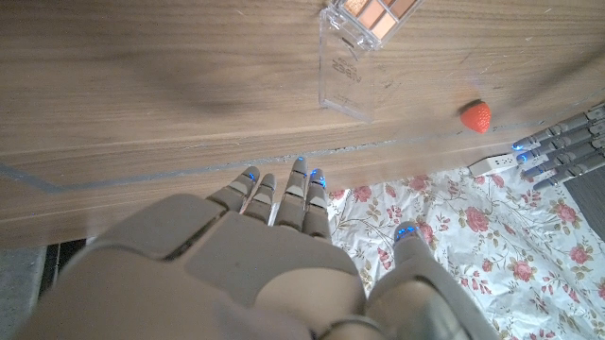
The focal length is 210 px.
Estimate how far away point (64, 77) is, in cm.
16.9
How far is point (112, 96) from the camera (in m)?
0.194
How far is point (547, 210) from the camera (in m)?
0.766
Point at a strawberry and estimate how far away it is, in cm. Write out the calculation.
Location: (475, 117)
Edges: (472, 107), (484, 132)
Apparent size = sqrt((484 - 472)**2 + (132 - 107)**2) = 28 px
Actual size ~ 4.6 cm
Depth = focal length * actual size / apparent size = 210 * 4.6 / 28 = 34.5 cm
